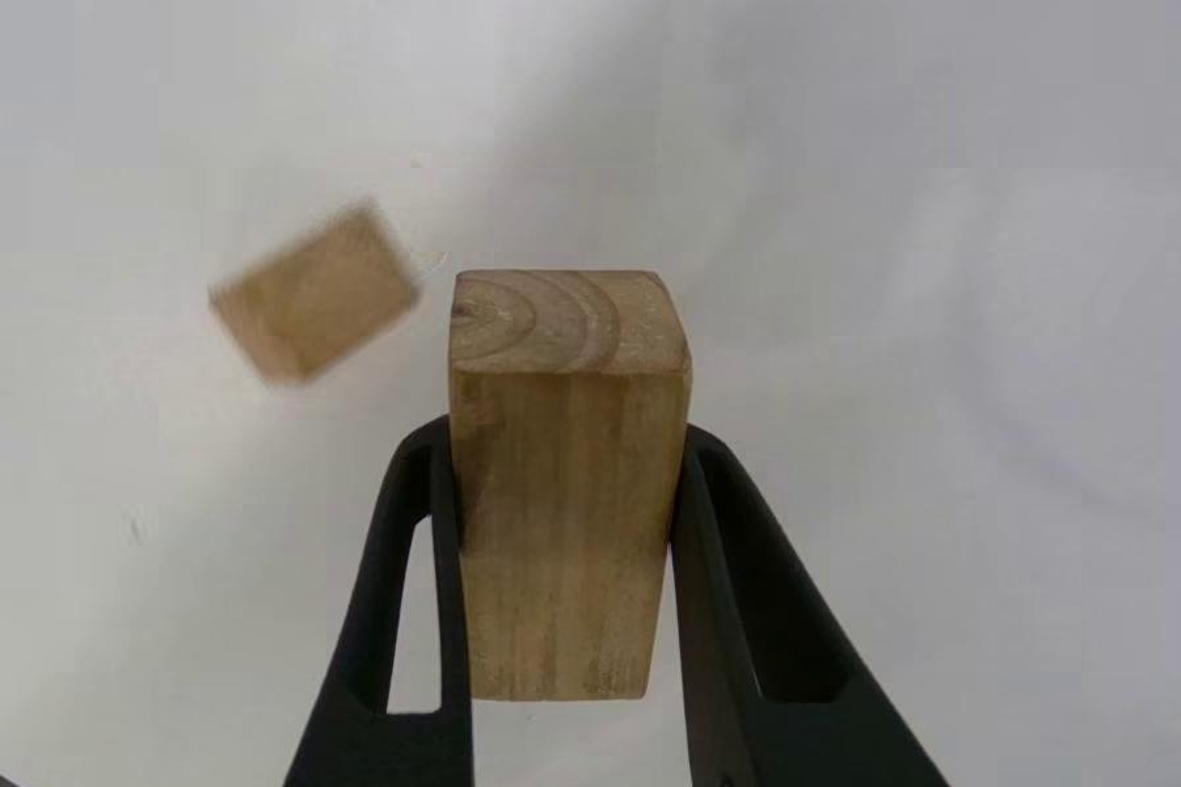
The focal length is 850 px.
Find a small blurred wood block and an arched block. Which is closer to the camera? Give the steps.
Small blurred wood block: pixel (316, 297), depth ≈ 19.2 cm
Arched block: pixel (565, 484), depth ≈ 10.9 cm
Comparison: 10.9 < 19.2
Closer to the camera: arched block
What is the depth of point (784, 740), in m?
0.074
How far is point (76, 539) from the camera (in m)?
0.255
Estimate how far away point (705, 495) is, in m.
0.104
